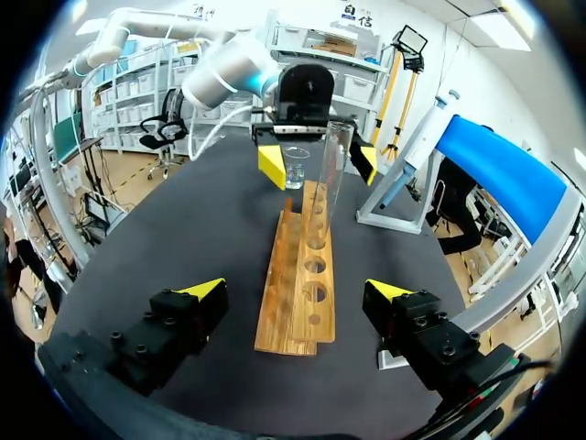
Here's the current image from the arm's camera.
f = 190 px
est. distance the spot at pixel (x=166, y=188) to the spot at pixel (x=353, y=265) (cm): 43.2
range to the spot at pixel (x=385, y=136) (cm): 207.3
nearer item, the spot at pixel (x=296, y=309) vs the spot at pixel (x=238, y=100): spot at pixel (x=296, y=309)
Euclidean the spot at pixel (x=299, y=289)–the spot at pixel (x=238, y=100) (cm): 211.8
sensor-to-spot at pixel (x=353, y=265) distance (cm): 29.6
camera range to the spot at pixel (x=299, y=289) (cm): 15.7
